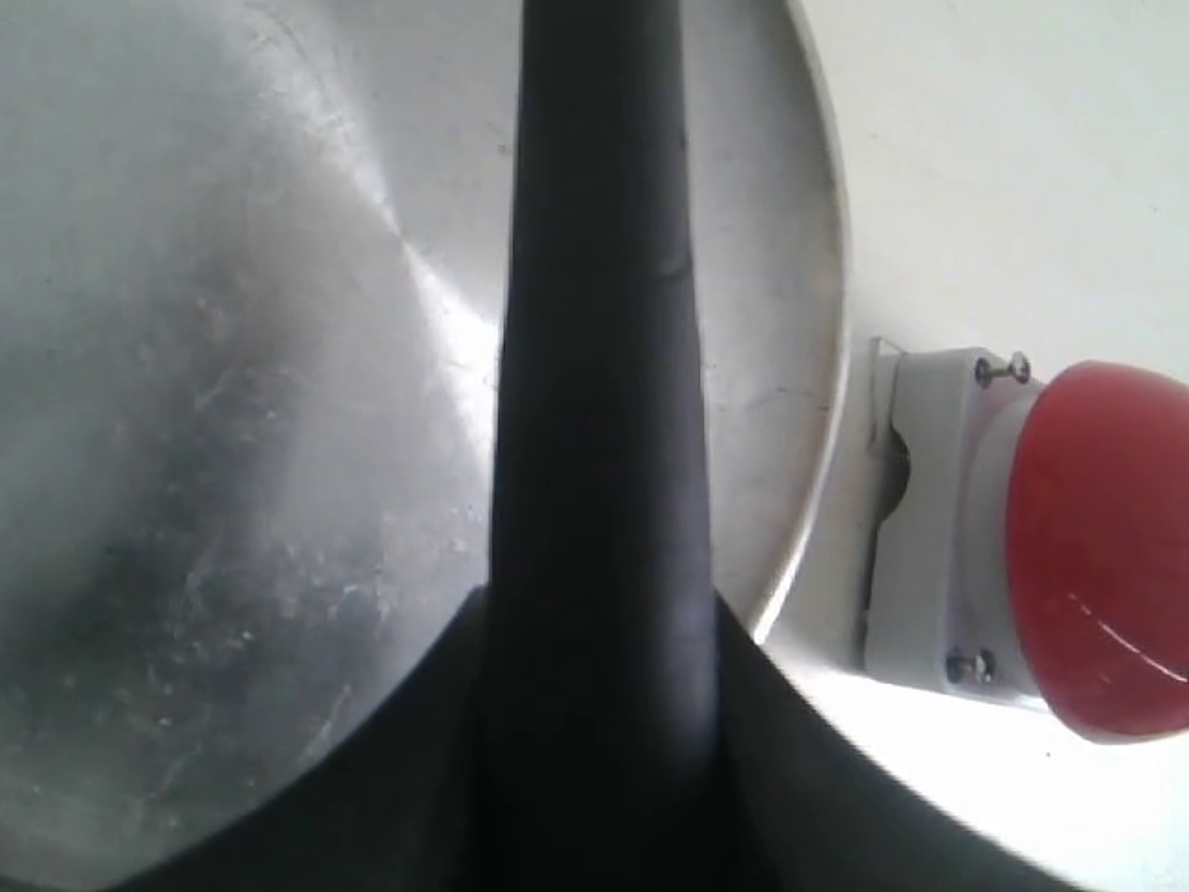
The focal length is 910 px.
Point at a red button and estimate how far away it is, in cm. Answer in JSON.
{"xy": [1100, 474], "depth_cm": 19.9}
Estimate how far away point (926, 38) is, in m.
0.26
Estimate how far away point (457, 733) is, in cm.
7.7
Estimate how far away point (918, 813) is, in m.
0.07
